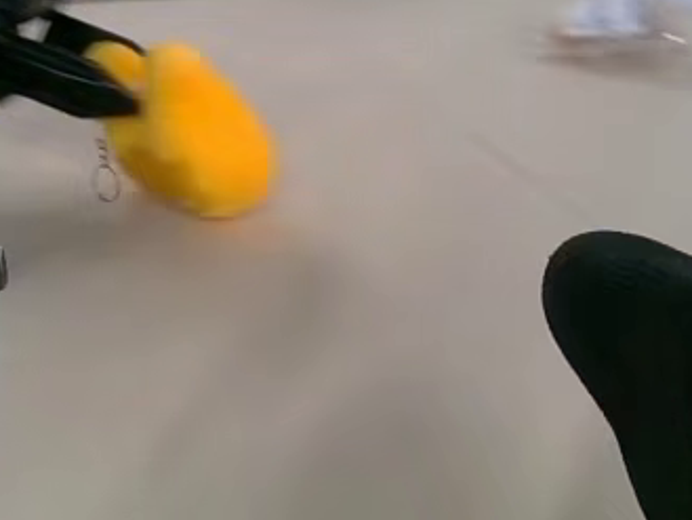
<question>How far away does the spot at (x=9, y=87) sit from the point where this was shot? (Unit: metres)</question>
<answer>Estimated at 0.367 metres.</answer>
<question>Given the spot at (x=531, y=188) and the spot at (x=87, y=228), return the one farther from the camera.</question>
<answer>It would be the spot at (x=531, y=188).</answer>
<question>What is the distance between the camera and the spot at (x=207, y=226)? (Unit: metres)</question>
<answer>Around 0.432 metres.</answer>
<question>In this photo, does the spot at (x=163, y=55) lie less than 0.2 metres from the point the shot was taken from? Write 1 for yes and 0 for no.</question>
<answer>0</answer>
<question>How far is the spot at (x=564, y=291) from me, looking through this camera? (Unit: metres)</question>
<answer>The depth is 0.103 metres.</answer>
